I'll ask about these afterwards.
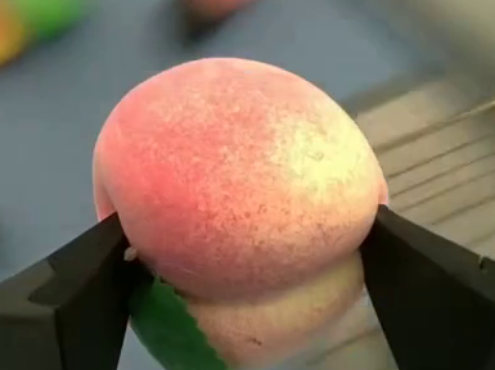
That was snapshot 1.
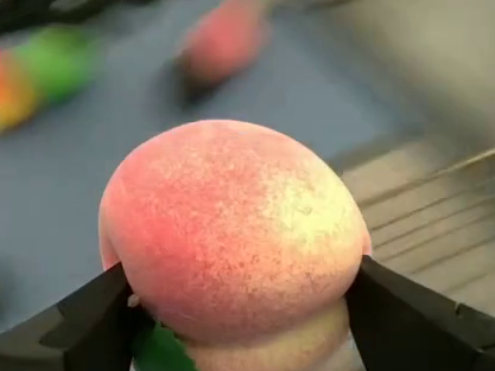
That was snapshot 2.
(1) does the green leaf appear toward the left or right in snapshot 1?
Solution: left
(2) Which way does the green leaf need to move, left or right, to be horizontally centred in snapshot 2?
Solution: right
